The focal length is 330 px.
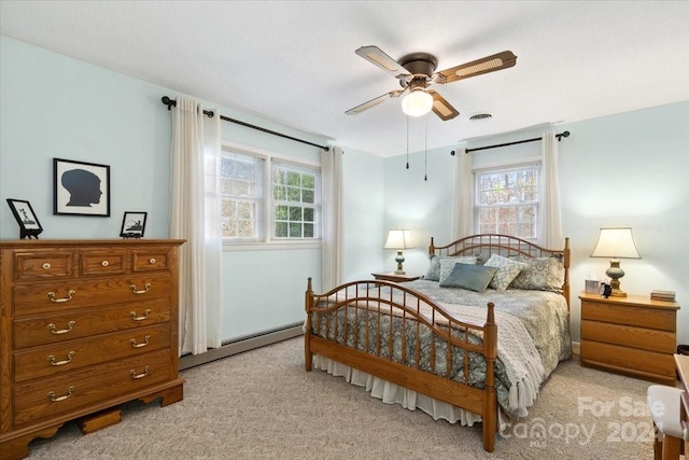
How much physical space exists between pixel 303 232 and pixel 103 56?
275 centimetres

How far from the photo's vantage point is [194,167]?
10.6 ft

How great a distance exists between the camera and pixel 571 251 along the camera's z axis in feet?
12.6

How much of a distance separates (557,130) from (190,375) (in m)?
4.79

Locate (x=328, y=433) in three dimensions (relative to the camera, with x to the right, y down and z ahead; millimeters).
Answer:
(-102, 1333, 2186)

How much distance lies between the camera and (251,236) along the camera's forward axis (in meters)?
4.00

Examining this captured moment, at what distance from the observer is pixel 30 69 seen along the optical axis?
8.01ft

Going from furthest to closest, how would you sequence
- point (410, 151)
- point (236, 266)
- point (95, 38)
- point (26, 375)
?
point (410, 151), point (236, 266), point (95, 38), point (26, 375)

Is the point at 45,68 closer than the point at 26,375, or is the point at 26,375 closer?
the point at 26,375

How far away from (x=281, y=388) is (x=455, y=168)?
3.55 m

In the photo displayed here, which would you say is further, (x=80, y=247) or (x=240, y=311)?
(x=240, y=311)

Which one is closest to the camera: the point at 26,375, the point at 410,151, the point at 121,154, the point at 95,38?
the point at 26,375

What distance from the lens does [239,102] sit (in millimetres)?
3467

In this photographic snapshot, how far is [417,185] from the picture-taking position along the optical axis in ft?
17.4

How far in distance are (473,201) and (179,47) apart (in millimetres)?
3827

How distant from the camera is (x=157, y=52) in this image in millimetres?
2496

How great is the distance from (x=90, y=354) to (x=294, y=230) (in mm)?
2609

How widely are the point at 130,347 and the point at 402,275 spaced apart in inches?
135

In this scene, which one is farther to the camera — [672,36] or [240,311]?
[240,311]

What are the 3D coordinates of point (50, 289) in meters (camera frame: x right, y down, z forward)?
(-1.82, 0.37, 2.06)

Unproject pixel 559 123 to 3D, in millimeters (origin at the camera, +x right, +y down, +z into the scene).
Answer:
(2527, -1254, 3926)

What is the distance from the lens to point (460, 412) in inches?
89.4

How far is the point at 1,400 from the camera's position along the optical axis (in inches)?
74.4
